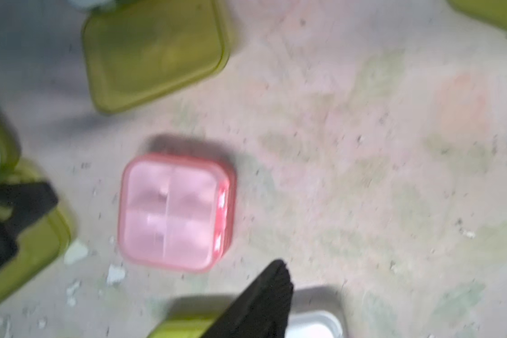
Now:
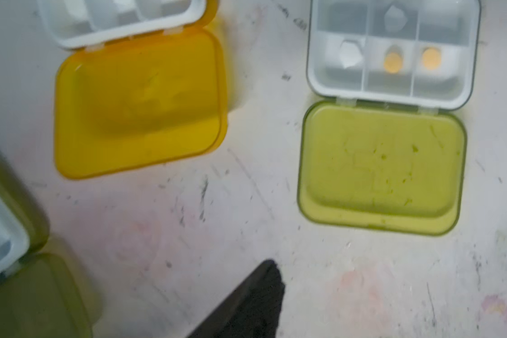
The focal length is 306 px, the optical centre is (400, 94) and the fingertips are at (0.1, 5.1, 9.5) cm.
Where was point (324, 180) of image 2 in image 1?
out of view
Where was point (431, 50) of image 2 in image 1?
out of view
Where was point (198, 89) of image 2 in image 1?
out of view
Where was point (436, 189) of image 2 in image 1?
out of view
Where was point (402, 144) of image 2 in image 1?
out of view
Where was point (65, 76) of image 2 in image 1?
out of view
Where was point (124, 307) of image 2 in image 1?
[251, 51]
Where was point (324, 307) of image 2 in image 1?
[432, 101]
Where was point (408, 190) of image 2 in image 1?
out of view
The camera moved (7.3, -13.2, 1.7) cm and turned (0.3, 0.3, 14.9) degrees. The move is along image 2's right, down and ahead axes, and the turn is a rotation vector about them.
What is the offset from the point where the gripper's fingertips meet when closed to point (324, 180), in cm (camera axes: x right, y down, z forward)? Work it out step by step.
Same point in image 1: out of view, so can't triangulate
Depth by eye ≈ 18.9 cm
Right of the camera ≈ -4.7 cm
Down from the camera ≈ 4.9 cm
Offset = (right, down, depth) − fingertips = (-4.7, 4.9, 18.9) − (0.1, 5.1, 9.5) = (-4.8, -0.2, 9.4) cm
Between the fingers? no
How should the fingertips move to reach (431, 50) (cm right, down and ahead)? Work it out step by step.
Same point in image 1: out of view, so can't triangulate
Depth by eye ≈ 17.4 cm
Right of the camera = (x − centre x) × depth ÷ focal length = (431 − 400) × 17.4 ÷ 306 = 1.8 cm
Down from the camera = (y − centre y) × depth ÷ focal length = (50 − 94) × 17.4 ÷ 306 = -2.5 cm
Offset = (right, down, depth) − fingertips = (1.8, -2.5, 17.4) − (0.1, 5.1, 9.5) = (1.7, -7.6, 7.9) cm
Between the fingers? no
